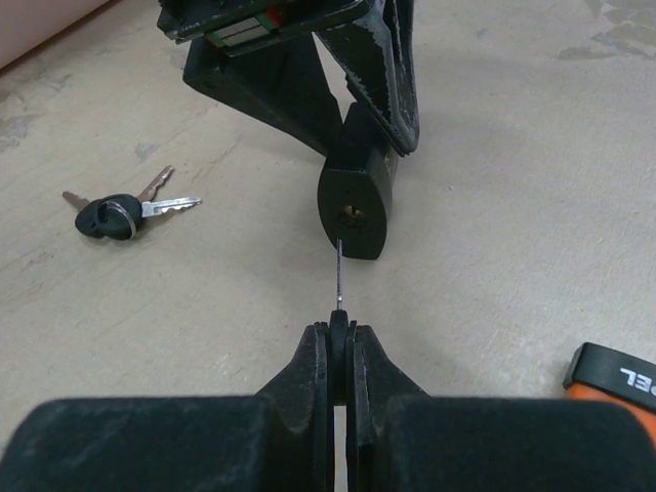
**Which is more close to camera, the spot at pixel [186, 425] or the spot at pixel [109, 145]?**
It's the spot at pixel [186, 425].

**Estimate the distance that separates the spot at pixel [186, 425] and the spot at pixel [202, 263]. I need it in mm.**
roughly 203 millimetres

**What's the camera's distance to the spot at pixel [296, 39]? I need it in mm.**
Roughly 189 millimetres.

**Looking at this photo, what's the depth of the spot at pixel [202, 263]? I need it in mm.**
Depth: 230 millimetres.

**Of the spot at pixel [557, 87] and the spot at pixel [410, 134], which one is farther from the camera?**
The spot at pixel [557, 87] sits farther back.

